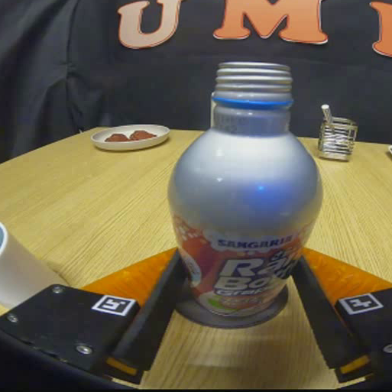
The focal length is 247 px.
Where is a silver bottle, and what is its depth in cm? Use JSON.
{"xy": [245, 186], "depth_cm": 8.7}
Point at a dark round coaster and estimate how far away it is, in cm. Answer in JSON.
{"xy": [194, 314], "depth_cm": 14.0}
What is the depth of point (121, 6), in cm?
76.1
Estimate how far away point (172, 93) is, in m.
0.857
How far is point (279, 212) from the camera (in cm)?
8.8
